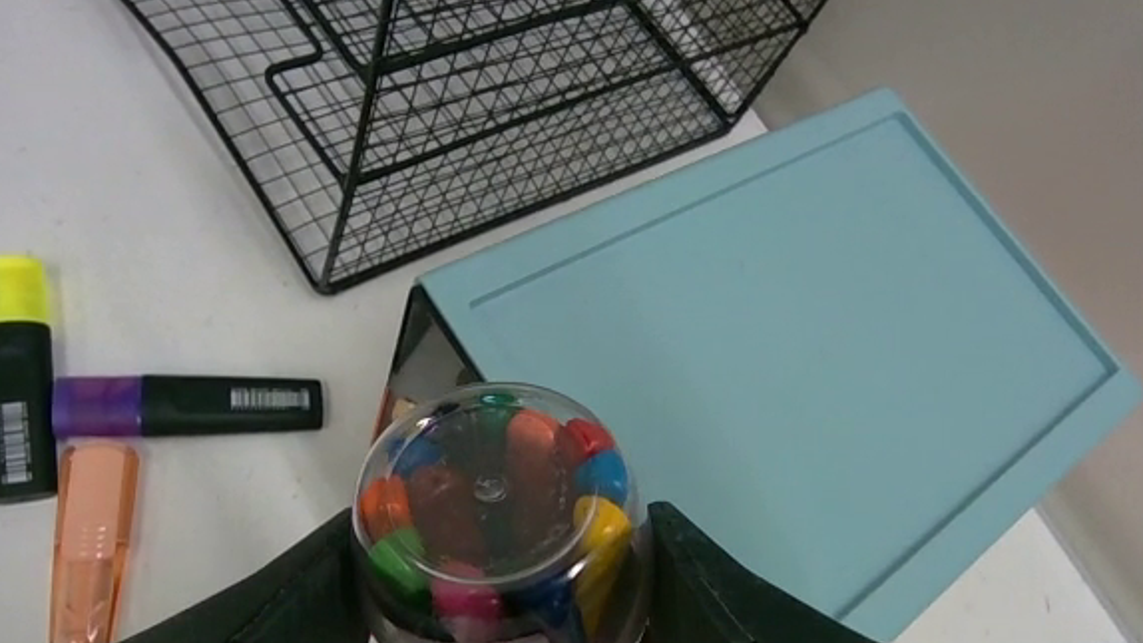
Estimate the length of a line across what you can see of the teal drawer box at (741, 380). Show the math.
True size ~ 15.9 cm
Endpoints: (594, 206), (929, 603)
Apparent size = sqrt((929 - 594)**2 + (603 - 206)**2) = 519 px
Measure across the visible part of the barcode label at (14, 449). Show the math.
True size ~ 3.2 cm
Endpoints: (12, 402), (17, 482)
Apparent size = sqrt((17 - 12)**2 + (482 - 402)**2) = 80 px
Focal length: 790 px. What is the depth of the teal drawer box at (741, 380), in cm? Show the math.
Depth = focal length * true size / apparent size = 790 * 15.9 / 519 = 24.2 cm
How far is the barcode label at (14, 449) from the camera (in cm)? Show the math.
Depth = focal length * true size / apparent size = 790 * 3.2 / 80 = 31.6 cm
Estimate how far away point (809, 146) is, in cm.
29.6
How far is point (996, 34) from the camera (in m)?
0.396
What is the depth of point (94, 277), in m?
0.348
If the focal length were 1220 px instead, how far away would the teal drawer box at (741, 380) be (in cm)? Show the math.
Depth = focal length * true size / apparent size = 1220 * 15.9 / 519 = 37.4 cm
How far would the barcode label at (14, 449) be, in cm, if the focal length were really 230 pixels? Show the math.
Depth = focal length * true size / apparent size = 230 * 3.2 / 80 = 9.2 cm
